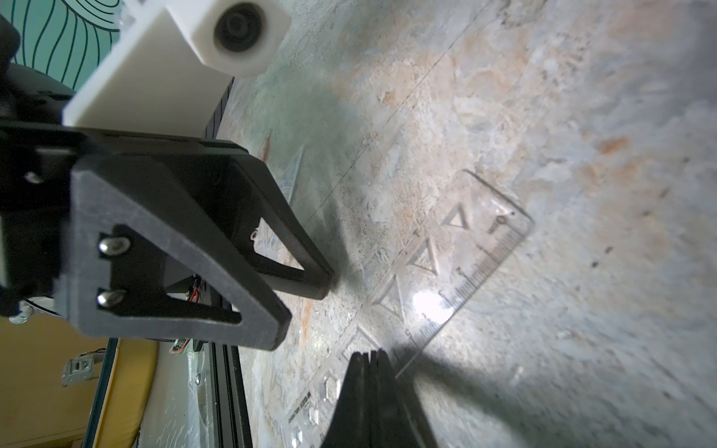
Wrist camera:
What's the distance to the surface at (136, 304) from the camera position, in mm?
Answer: Maybe 104 millimetres.
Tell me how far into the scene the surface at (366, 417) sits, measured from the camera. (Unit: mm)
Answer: Roughly 67 millimetres from the viewpoint.
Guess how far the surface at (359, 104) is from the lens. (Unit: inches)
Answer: It's about 5.4 inches away.
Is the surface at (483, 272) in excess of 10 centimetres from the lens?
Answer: no
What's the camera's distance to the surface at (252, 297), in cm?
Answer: Roughly 9.4 centimetres from the viewpoint.
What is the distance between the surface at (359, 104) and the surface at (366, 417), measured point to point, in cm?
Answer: Looks like 12.9 centimetres.
